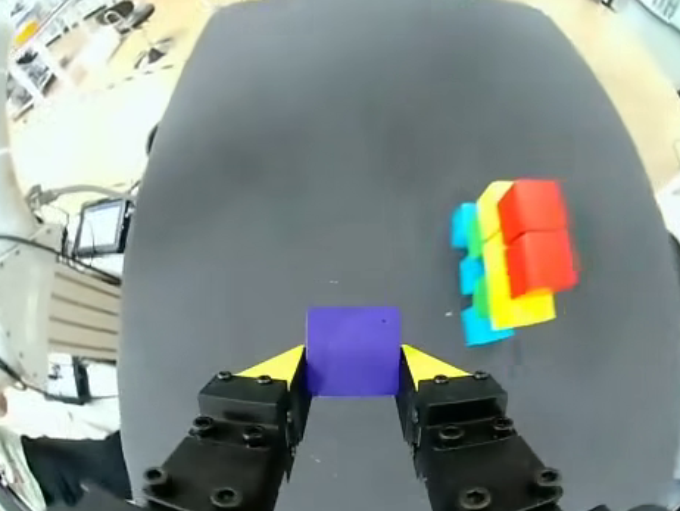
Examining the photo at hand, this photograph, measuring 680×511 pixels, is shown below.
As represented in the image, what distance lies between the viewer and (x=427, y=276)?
0.256 metres

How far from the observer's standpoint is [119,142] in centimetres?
144.7

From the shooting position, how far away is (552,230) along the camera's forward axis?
0.138 meters

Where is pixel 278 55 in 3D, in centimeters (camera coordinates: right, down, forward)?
(-9.0, -27.2, 35.8)

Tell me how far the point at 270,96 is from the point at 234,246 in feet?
0.621

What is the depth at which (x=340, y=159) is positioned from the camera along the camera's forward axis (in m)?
0.296

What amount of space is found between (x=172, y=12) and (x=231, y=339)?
3288 millimetres

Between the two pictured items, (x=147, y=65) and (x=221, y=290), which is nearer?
(x=221, y=290)

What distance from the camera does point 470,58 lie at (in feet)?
1.108

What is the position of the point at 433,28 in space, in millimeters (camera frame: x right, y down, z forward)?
(135, -342, 362)

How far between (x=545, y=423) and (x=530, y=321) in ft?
0.478

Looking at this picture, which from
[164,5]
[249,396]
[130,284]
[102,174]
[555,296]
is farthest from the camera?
[164,5]

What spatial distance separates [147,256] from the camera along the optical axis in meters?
0.280

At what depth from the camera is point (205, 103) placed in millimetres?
339

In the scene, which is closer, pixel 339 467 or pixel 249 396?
pixel 249 396

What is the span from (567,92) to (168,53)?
2.453 metres

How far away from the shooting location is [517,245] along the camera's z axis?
147 mm

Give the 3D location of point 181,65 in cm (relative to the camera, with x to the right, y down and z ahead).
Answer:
(-109.3, -123.9, 160.1)

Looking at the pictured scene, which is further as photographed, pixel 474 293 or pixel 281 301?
pixel 281 301

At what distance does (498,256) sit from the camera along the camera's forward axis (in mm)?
175

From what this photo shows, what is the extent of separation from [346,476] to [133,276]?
0.914ft

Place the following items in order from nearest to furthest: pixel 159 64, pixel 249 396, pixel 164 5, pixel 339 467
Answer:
pixel 249 396 → pixel 339 467 → pixel 159 64 → pixel 164 5

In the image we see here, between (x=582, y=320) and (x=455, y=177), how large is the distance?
19.3cm
